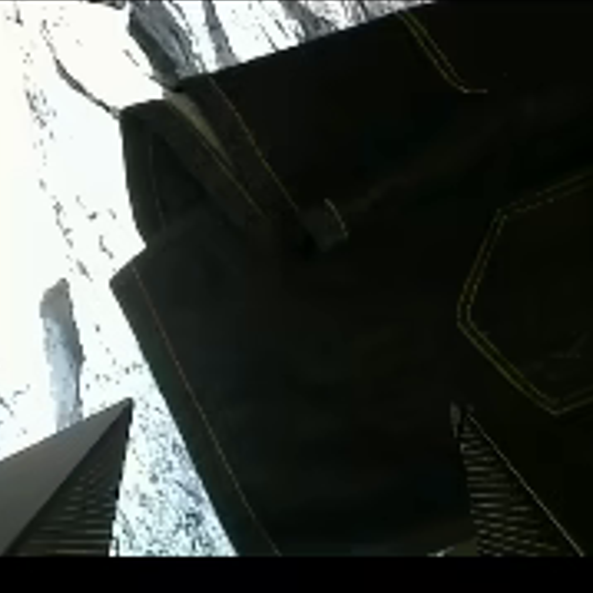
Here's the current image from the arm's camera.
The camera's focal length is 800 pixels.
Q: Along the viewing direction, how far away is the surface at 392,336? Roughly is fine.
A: Around 41 centimeters.
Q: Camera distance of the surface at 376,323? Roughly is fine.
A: About 41 centimeters from the camera.
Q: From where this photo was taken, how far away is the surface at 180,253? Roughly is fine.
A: Roughly 41 centimeters.
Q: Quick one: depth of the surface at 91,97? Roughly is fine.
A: That's 43 centimeters.
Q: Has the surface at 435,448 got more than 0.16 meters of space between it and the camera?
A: Yes
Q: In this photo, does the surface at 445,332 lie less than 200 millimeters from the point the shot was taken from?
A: No
